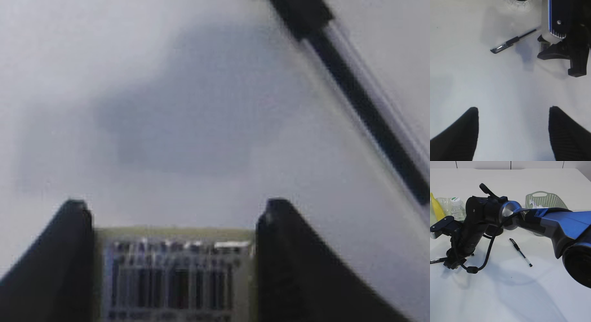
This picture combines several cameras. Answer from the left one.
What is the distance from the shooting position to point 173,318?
10.7 centimetres

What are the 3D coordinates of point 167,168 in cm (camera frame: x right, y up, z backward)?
(-1.1, -0.2, -15.3)

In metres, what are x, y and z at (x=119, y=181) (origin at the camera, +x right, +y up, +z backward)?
(-0.023, -0.005, -0.154)

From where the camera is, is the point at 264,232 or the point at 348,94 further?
the point at 348,94

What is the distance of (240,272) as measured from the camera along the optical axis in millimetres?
108

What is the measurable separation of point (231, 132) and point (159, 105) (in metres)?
0.019

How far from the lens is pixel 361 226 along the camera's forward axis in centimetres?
15.0

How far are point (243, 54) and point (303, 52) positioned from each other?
0.046 feet

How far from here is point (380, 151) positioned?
0.149 meters

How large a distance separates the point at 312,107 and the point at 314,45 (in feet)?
0.048

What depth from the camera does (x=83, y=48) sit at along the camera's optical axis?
0.155 meters

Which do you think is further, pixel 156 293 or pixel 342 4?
pixel 342 4

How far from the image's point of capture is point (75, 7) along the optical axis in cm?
15.5

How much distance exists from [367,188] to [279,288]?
0.060 meters

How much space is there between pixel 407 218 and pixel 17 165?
0.093 meters

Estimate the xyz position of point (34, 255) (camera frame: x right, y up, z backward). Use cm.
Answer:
(-2.7, -1.4, -9.6)

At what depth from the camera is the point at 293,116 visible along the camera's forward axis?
0.495 feet

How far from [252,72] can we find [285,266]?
0.221ft

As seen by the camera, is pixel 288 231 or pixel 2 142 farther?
pixel 2 142

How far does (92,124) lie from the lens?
0.155 metres

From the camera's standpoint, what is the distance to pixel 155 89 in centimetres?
15.3
